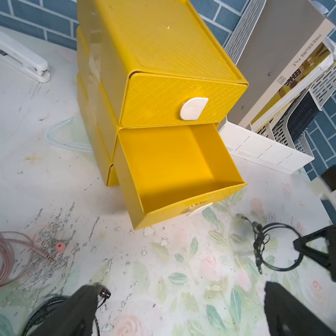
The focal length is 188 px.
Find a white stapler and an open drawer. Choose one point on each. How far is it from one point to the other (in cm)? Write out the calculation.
White stapler: at (20, 57), depth ~ 37.0 cm
Open drawer: at (172, 169), depth ~ 32.3 cm
Difference across the image ~ 36.7 cm
Depth difference = 37.0 - 32.3 = 4.7 cm
Straight-line distance = sqrt(difference across the image**2 + depth difference**2) = sqrt(36.7**2 + 4.7**2) = 37.0 cm
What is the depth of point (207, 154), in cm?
35.6
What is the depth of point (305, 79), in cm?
45.0
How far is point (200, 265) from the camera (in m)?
0.356
